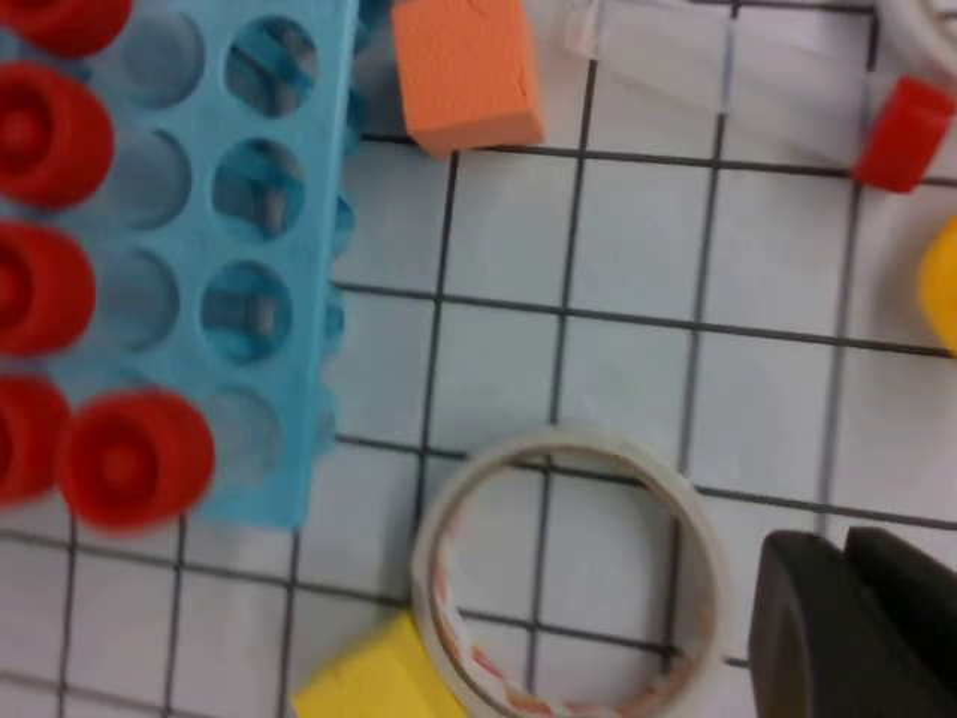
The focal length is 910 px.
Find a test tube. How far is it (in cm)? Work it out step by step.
Location: (65, 156)
Edge pixels: (68, 209), (102, 105)
Size in pixels = sqrt((102 - 68)^2 + (209 - 105)^2) = 109 px
Actual size ≈ 2.6 cm
Distance from the camera = focal length * actual size / size in pixels = 910 * 2.6 / 109 = 21.7 cm
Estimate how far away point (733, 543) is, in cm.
27.2
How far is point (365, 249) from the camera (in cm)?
30.1
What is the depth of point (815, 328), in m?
0.269
